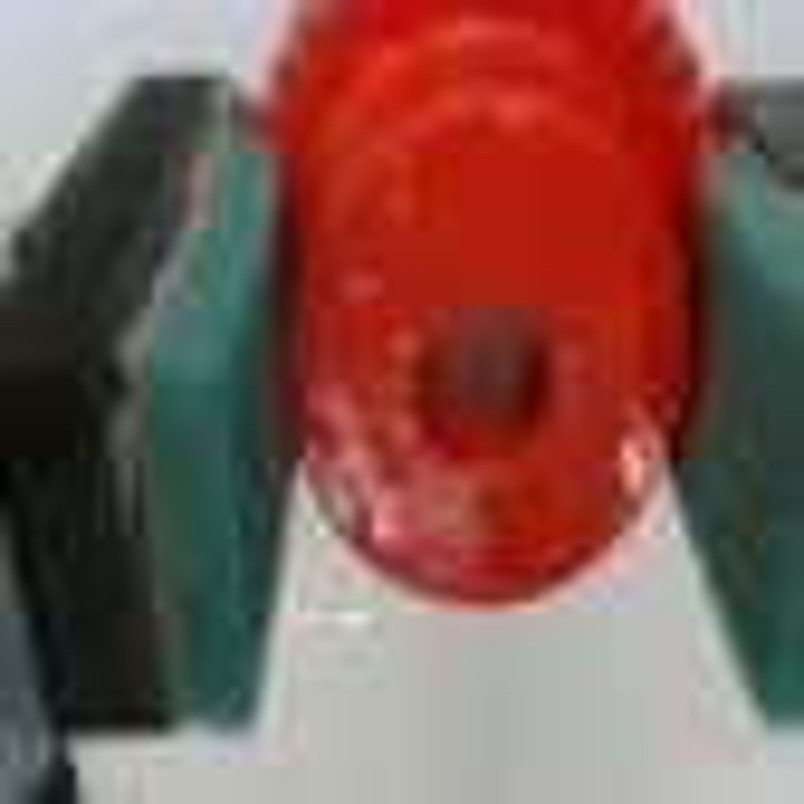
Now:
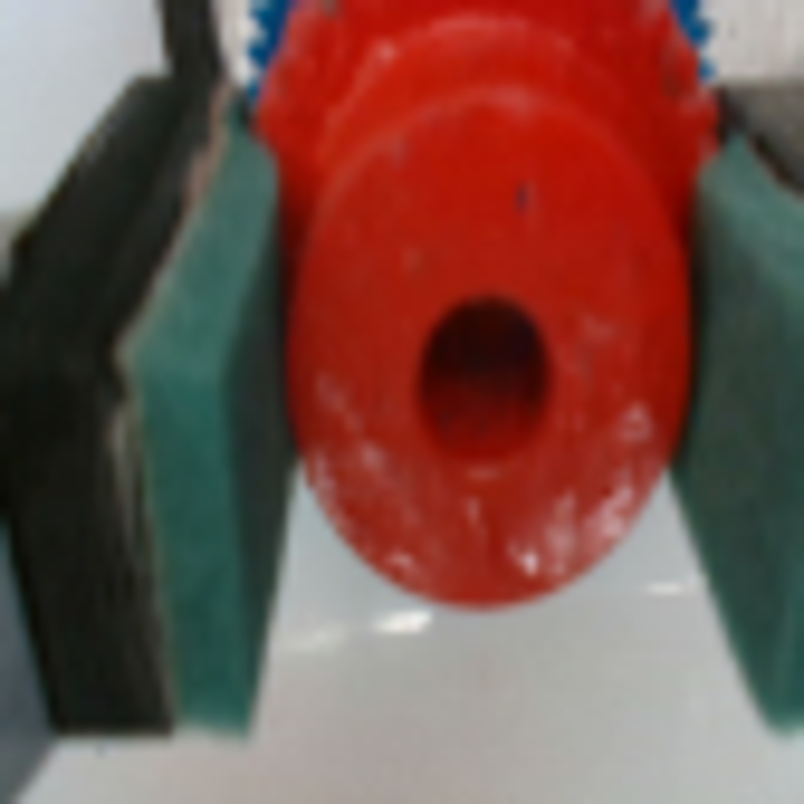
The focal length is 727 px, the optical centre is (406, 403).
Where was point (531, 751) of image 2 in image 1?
out of view
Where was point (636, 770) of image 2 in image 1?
out of view
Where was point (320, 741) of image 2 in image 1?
out of view
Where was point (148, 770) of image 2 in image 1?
out of view
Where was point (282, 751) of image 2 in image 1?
out of view
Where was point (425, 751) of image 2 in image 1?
out of view
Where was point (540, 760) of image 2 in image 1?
out of view
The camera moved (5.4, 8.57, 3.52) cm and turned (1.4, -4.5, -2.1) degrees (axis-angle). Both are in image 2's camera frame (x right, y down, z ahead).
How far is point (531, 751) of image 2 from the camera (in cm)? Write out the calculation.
In image 1: out of view, so can't triangulate
Depth ≈ 38.3 cm
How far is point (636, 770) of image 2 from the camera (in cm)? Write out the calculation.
In image 1: out of view, so can't triangulate
Depth ≈ 39.1 cm
